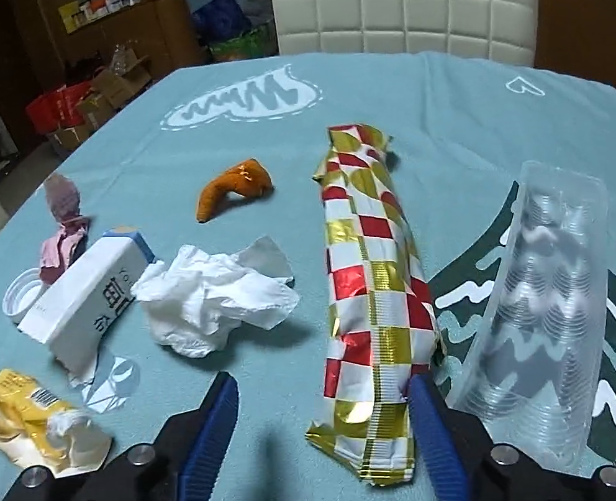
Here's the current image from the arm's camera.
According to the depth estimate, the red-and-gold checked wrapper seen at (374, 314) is 121 millimetres from the camera.
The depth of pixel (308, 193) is 237 millimetres.
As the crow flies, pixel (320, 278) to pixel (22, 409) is 160 millimetres.
